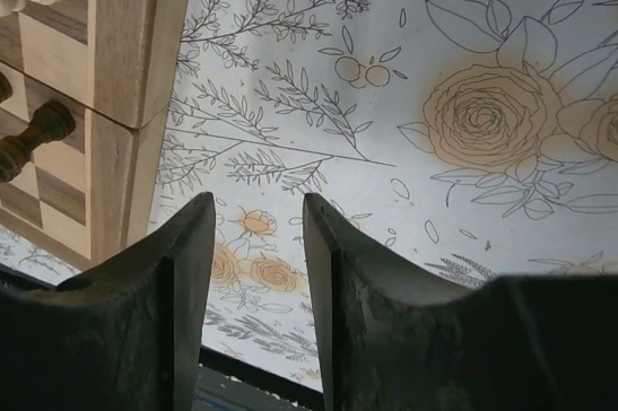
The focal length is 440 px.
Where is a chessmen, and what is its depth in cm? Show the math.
Position in the image: (51, 124)
Opposite edges: (2, 138), (23, 165)
Apparent size = sqrt((23 - 2)^2 + (165 - 138)^2) = 34 px
True size: about 1.3 cm
Distance from the camera = focal length * true size / apparent size = 440 * 1.3 / 34 = 16.8 cm
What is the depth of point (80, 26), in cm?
15.6
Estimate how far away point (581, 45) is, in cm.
12.3
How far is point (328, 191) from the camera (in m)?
0.19
